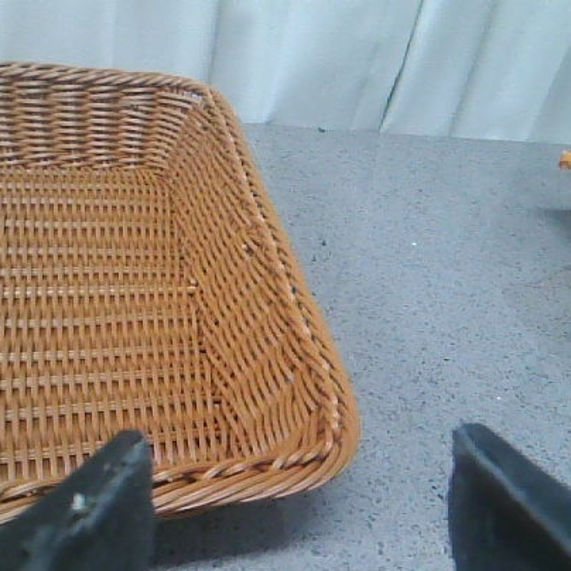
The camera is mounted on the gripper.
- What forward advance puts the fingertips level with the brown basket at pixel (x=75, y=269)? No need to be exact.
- 27 cm.
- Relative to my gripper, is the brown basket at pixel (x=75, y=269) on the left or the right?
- Left.
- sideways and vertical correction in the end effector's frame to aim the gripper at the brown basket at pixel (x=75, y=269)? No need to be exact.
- 12 cm left, then 4 cm down.
